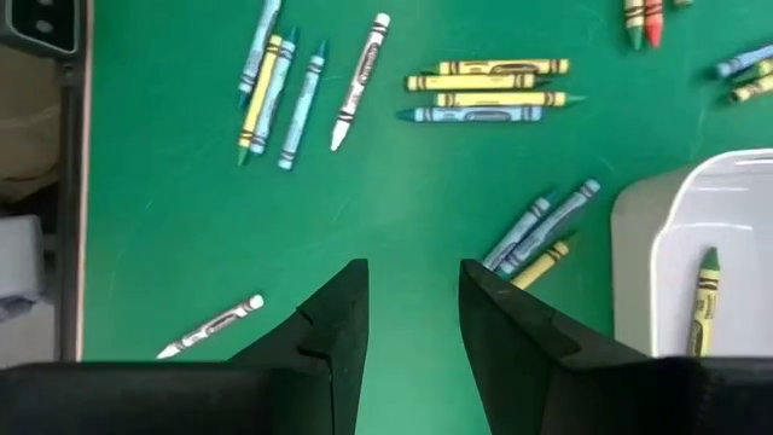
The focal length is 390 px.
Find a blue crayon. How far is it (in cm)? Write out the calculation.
Location: (318, 59)
Edge pixels: (283, 169), (324, 41)
Size in pixels = √((324 − 283)² + (169 − 41)²) = 134 px
Real size ≈ 9.0 cm
Depth = focal length × real size / size in pixels = 390 × 9.0 / 134 = 26.2 cm
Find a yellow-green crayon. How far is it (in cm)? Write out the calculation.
Location: (495, 98)
Edge pixels: (436, 100), (583, 98)
Size in pixels = √((583 − 436)² + (100 − 98)²) = 147 px
Real size ≈ 9.1 cm
Depth = focal length × real size / size in pixels = 390 × 9.1 / 147 = 24.1 cm
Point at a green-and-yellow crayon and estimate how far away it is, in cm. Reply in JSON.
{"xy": [704, 309], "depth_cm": 23.1}
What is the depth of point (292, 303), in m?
0.273
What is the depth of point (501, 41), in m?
0.248
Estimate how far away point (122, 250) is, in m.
0.292
